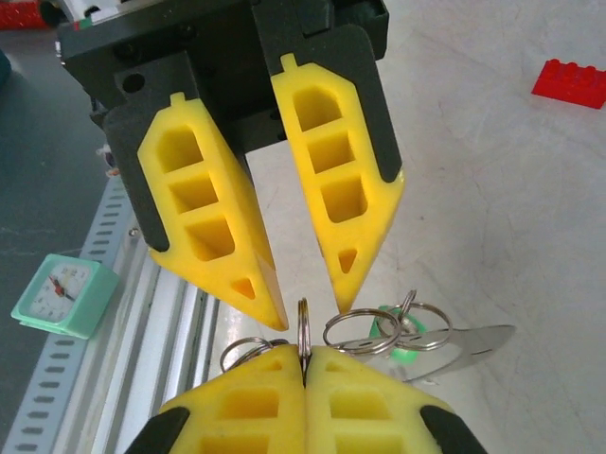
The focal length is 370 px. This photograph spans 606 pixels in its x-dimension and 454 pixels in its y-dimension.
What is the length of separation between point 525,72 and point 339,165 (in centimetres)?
41.7

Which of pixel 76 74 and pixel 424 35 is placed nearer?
pixel 76 74

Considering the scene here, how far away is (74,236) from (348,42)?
37.4cm

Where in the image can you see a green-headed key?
(398, 333)

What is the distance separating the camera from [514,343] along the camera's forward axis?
0.27 metres

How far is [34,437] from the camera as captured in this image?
0.28m

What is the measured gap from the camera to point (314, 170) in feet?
0.33

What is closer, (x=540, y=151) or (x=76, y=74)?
(x=76, y=74)

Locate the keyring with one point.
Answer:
(303, 326)

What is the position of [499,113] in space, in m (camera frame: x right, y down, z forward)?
(0.207, -0.118, 0.380)

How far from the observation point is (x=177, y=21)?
9.5 centimetres

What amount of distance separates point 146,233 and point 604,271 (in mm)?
334

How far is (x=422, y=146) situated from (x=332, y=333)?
0.21 metres

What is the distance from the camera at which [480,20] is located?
46.3 cm

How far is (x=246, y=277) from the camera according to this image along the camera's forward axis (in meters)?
0.09

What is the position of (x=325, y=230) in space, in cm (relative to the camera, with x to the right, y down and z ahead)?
(0.7, 0.1, 9.3)

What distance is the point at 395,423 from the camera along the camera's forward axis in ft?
0.20

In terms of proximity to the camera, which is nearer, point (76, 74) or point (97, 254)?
point (76, 74)

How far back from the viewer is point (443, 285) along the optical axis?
0.970 ft
